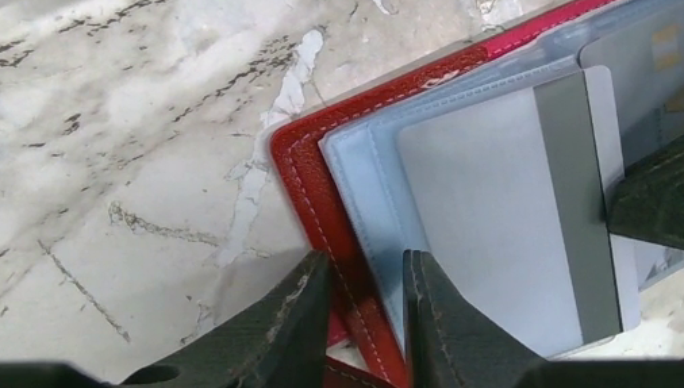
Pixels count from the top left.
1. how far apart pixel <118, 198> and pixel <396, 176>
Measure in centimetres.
6.4 cm
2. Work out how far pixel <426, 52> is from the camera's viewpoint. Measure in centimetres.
14.3 cm
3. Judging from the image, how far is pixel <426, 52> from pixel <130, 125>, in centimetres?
7.0 cm
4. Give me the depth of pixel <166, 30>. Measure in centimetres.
12.5 cm
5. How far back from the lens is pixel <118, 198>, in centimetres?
13.4 cm
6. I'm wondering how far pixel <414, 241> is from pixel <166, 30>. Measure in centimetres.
7.7 cm
